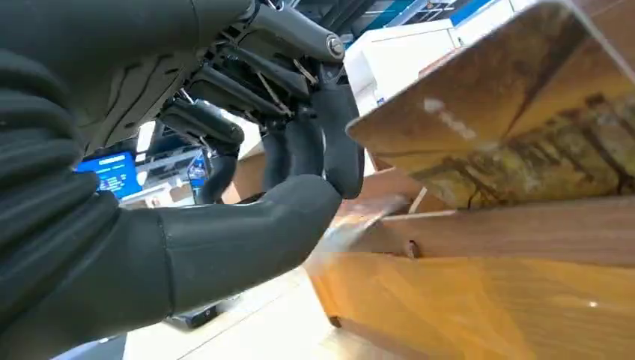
Operator: Can you tell how far pixel x=376, y=197 is from the camera? (Unit: inches) Roughly is fine.
Robot: Approx. 7 inches.
Operator: need distance pixel x=592, y=52 to pixel x=376, y=197
(Unit: inches) Roughly is fine.
Robot: Approx. 5 inches.
Operator: Pixel x=343, y=231 or pixel x=320, y=266: which one is nearer the camera?
Robot: Pixel x=343, y=231.
Operator: From the camera's viewpoint, is pixel x=592, y=52 closer in than pixel x=386, y=178?
Robot: Yep.
Operator: What's the camera's distance to pixel x=328, y=254? (Unit: inches) Roughly is fine.
Robot: Approx. 7 inches.
Operator: Distance from pixel x=320, y=266 to pixel x=358, y=128? (Unit: inches) Roughly is fine.
Robot: Approx. 5 inches.
